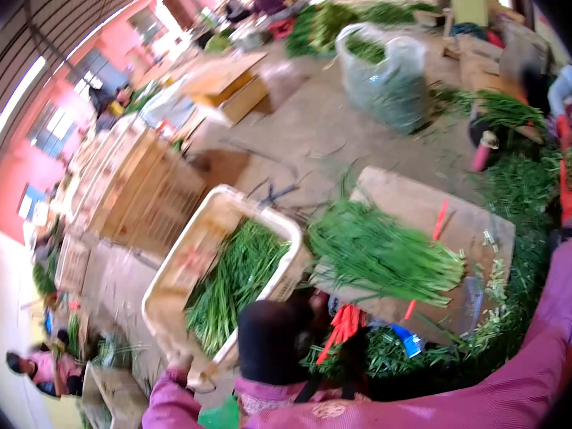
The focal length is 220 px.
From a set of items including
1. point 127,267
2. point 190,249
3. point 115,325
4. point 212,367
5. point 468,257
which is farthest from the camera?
point 127,267

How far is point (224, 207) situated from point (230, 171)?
566mm

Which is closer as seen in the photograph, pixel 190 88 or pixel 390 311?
pixel 390 311

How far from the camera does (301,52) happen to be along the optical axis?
188.5 cm

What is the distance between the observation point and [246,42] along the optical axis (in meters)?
2.46

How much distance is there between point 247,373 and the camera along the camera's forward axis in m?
0.41

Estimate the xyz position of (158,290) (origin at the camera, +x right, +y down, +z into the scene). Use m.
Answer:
(-0.576, 0.343, 0.827)

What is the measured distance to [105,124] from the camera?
2376 mm

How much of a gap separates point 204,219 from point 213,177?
0.65 m

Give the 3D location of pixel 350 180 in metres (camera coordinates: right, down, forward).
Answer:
(0.326, -0.169, 1.065)

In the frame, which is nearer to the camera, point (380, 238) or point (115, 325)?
point (380, 238)

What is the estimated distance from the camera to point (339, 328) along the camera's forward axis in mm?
518

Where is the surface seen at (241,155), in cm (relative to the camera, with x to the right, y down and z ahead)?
(-31.0, -41.6, 148.3)

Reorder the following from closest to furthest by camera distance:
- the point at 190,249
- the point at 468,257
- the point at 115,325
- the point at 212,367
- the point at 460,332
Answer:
1. the point at 460,332
2. the point at 468,257
3. the point at 212,367
4. the point at 190,249
5. the point at 115,325

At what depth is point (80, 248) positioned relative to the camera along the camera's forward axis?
1.85 m

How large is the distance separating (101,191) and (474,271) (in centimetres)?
153.9

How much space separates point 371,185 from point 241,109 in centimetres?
135.4

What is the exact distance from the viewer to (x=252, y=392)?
1.205 feet

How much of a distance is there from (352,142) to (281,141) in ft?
1.55

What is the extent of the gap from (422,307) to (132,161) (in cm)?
139.2

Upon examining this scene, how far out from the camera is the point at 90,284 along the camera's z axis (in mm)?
1529

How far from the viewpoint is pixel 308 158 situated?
49.93 inches

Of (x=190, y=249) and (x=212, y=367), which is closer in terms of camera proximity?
(x=212, y=367)
